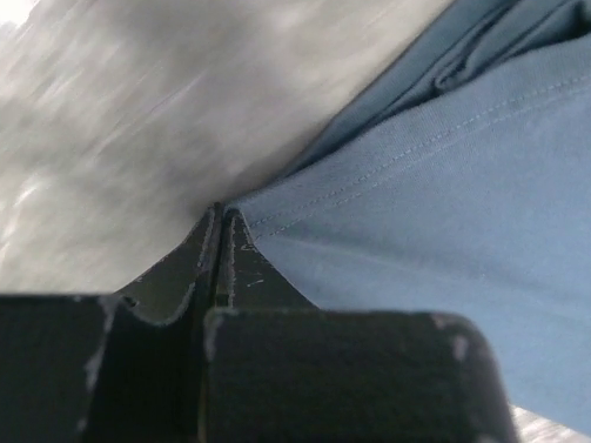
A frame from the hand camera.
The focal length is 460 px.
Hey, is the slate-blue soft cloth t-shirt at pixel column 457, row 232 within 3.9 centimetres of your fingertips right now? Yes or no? No.
